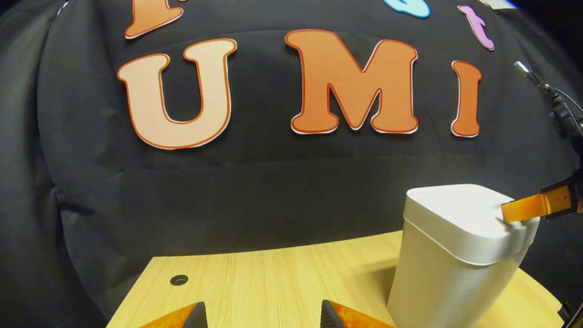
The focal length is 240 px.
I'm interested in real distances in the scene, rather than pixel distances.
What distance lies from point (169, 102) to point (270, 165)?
1.029 feet

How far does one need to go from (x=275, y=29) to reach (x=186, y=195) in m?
0.545

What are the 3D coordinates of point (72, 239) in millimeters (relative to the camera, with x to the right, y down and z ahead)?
(-574, 194, 391)

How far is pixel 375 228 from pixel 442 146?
1.257ft

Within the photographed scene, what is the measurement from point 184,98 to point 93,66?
0.330 metres

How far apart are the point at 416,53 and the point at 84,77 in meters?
0.929

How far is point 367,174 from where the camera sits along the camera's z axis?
0.645 metres

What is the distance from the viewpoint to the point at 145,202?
547 mm

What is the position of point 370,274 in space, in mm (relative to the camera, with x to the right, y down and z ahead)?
(215, 308, 521)

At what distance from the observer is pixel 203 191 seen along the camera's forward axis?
57.8 centimetres

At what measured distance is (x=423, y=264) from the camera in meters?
0.302

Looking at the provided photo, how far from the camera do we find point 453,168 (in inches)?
27.08

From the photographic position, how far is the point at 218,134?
1.806 feet

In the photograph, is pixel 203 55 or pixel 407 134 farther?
pixel 407 134

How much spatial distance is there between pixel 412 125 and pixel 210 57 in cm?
56.7

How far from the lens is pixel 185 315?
0.102 meters

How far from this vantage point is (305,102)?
1.850ft

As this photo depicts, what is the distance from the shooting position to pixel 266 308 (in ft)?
1.351

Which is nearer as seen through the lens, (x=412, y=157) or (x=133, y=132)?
(x=133, y=132)

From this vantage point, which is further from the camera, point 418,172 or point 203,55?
point 418,172

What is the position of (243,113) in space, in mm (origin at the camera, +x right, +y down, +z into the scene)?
(-112, -141, 551)
